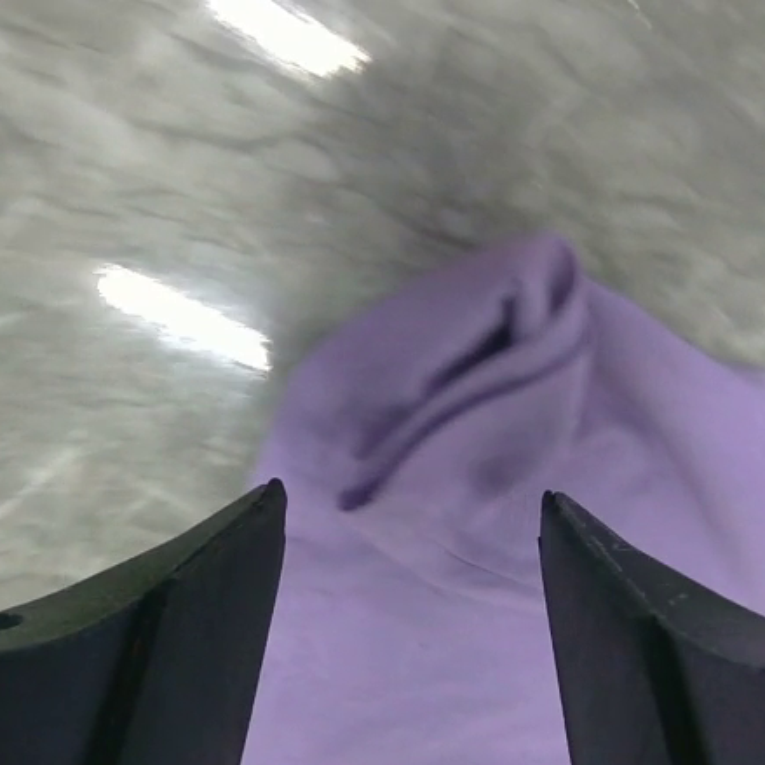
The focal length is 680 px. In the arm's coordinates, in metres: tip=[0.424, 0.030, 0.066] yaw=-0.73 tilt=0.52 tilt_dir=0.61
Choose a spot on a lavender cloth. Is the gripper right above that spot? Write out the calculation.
Lavender cloth: pixel (504, 382)
Going straight down, the gripper lands at: (397, 423)
Gap right in the image ≈ 0.029 m
Gap up in the image ≈ 0.014 m
Image right, in the arm's axes = (cos(yaw), sin(yaw)) = (cos(-0.73), sin(-0.73)) = (0.745, -0.667)
Image up, in the arm's axes = (-sin(yaw), cos(yaw)) = (0.667, 0.745)
Move = gap right * image right + gap up * image up = 0.029 * (0.745, -0.667) + 0.014 * (0.667, 0.745) = (0.031, -0.009) m
Goal = tip + move = (0.424, 0.030) + (0.031, -0.009) = (0.455, 0.021) m
Distance to move = sqrt(0.031^2 + (-0.009)^2) = 0.032 m
Lined up (within 0.02 m)? 0.032 >= 0.02, so no
